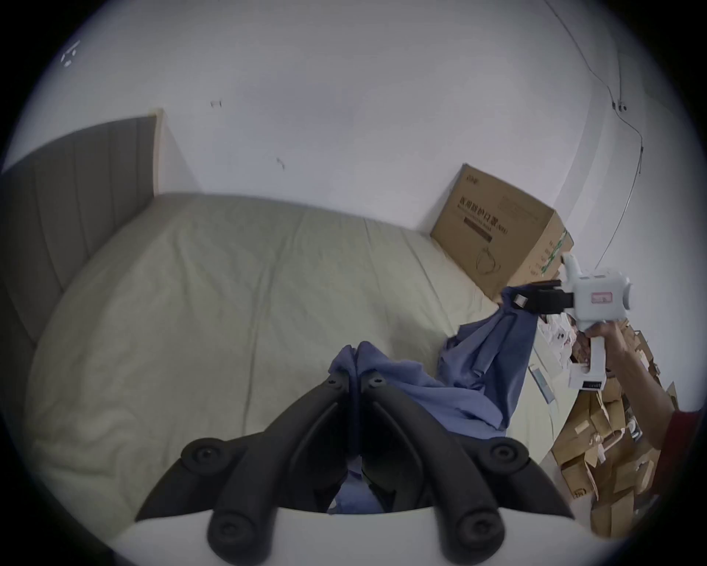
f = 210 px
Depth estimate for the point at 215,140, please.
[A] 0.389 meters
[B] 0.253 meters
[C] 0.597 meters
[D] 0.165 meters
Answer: [C] 0.597 meters
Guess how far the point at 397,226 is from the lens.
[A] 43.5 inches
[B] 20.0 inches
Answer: [A] 43.5 inches
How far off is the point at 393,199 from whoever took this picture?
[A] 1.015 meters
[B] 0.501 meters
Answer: [A] 1.015 meters
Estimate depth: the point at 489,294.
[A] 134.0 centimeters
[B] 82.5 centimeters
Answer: [B] 82.5 centimeters
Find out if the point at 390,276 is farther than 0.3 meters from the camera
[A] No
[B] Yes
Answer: [B] Yes
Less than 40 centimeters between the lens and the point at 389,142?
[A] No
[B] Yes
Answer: [A] No
